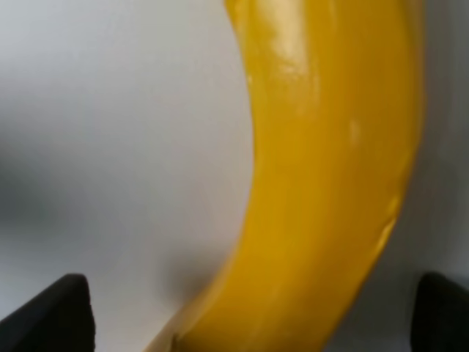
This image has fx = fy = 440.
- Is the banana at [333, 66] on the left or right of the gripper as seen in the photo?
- right
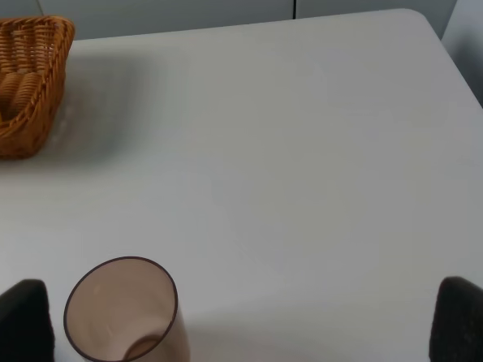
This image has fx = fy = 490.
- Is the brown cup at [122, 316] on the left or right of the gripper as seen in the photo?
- left
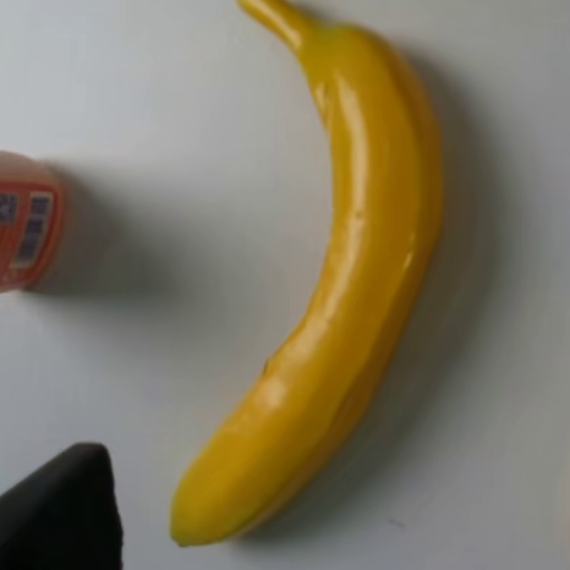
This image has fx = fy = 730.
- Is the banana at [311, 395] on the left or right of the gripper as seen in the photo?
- left
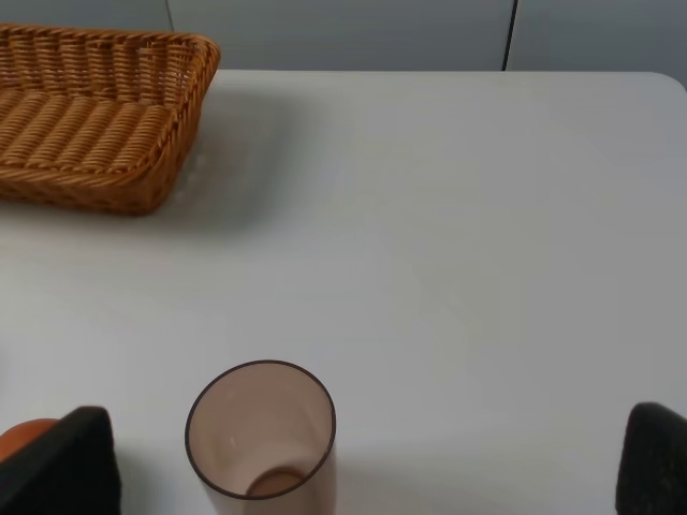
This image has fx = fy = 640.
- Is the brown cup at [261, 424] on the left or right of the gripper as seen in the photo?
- left
